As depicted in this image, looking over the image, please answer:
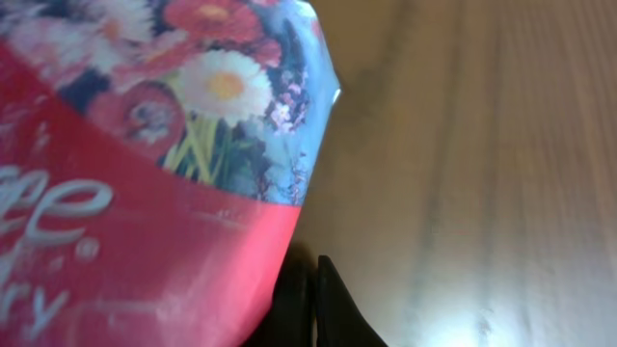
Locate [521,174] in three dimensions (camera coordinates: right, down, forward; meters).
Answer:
(0.081, 0.001, 0.116)

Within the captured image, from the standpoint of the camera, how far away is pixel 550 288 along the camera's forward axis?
10.7 cm

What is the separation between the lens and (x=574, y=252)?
0.11 metres

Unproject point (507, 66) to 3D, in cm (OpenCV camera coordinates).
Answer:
(8.3, -4.3, 12.8)

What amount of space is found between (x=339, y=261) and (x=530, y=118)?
0.10m

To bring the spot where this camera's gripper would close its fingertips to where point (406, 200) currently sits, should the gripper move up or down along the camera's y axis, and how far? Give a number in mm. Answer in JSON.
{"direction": "up", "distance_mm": 25}

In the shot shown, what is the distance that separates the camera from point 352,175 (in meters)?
0.11

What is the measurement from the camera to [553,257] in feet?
0.36

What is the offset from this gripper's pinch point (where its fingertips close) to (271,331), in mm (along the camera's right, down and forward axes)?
(-6, -5, -36)

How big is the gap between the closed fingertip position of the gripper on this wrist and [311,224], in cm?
2.0

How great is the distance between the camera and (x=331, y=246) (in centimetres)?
10.3

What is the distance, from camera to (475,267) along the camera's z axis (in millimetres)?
107

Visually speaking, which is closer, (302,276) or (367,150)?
(302,276)

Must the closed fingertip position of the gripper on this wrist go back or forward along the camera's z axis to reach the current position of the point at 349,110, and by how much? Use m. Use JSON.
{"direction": "forward", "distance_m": 0.021}

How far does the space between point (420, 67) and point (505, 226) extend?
2.64 inches

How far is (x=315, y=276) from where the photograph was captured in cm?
9.8

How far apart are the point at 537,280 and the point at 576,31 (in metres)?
0.11

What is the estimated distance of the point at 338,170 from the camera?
0.360 ft

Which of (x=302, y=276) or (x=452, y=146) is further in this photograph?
(x=452, y=146)

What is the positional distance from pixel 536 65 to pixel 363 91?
76mm

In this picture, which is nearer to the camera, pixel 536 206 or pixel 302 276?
pixel 302 276

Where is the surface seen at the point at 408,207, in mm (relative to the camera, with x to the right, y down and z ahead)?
(36, 12, 110)

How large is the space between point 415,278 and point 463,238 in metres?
0.02

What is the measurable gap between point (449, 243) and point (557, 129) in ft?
0.22

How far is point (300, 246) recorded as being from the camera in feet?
0.33
